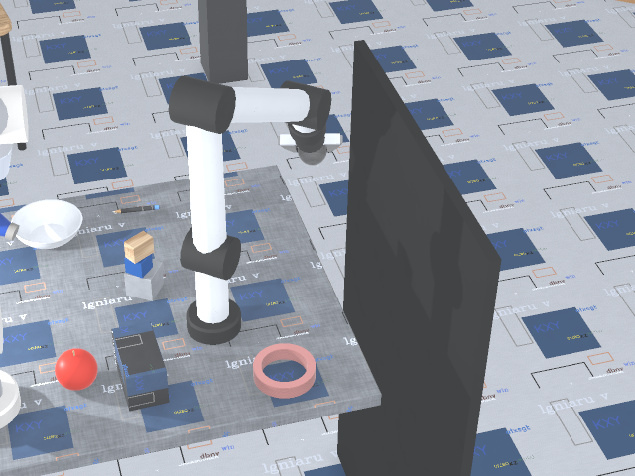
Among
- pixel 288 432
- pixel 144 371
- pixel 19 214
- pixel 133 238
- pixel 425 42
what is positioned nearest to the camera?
pixel 144 371

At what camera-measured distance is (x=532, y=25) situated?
4871 mm

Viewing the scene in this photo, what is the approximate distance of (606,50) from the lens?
186.62 inches

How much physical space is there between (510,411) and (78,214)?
1.425 metres

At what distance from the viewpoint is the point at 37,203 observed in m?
2.404

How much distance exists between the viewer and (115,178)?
4075 millimetres

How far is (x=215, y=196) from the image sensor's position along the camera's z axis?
6.540ft

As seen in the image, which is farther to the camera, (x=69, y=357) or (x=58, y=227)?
(x=58, y=227)

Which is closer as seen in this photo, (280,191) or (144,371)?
(144,371)

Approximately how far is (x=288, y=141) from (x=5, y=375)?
68.8 centimetres

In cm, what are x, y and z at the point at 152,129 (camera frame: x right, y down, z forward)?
(-55.2, -36.3, 429.1)

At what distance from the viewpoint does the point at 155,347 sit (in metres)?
2.059

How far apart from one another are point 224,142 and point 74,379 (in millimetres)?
2262

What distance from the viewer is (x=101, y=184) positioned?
404.9cm

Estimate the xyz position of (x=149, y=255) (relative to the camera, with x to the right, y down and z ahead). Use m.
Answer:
(-0.291, 0.030, 2.220)

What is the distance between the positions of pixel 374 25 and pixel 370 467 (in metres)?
2.356

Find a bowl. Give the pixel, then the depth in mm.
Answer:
[48, 223], 2408 mm

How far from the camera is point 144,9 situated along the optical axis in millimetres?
4911
